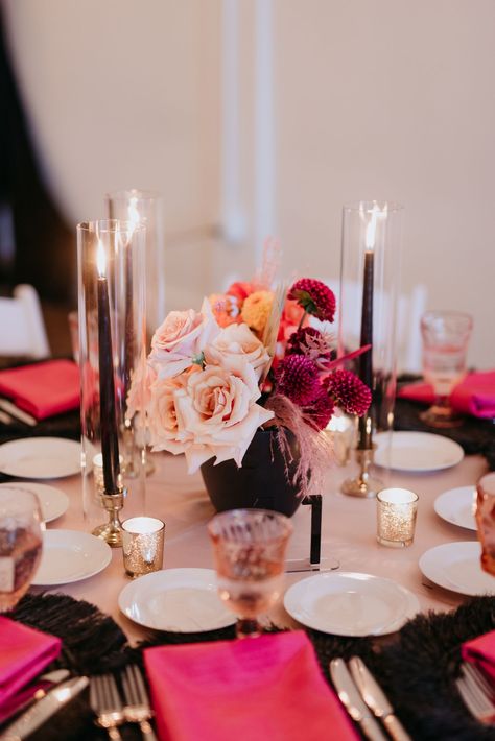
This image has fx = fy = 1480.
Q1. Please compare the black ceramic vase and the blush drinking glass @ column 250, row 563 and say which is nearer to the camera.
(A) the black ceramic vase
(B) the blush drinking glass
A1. B

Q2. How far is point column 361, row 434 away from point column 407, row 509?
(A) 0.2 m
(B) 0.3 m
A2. A

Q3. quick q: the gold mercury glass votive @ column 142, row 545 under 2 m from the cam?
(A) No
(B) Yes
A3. B

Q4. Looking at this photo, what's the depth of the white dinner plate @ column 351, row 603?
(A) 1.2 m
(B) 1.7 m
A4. B

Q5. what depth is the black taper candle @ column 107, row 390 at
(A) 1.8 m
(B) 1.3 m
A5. A

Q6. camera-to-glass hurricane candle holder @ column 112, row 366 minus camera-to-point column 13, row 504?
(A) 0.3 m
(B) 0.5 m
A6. A

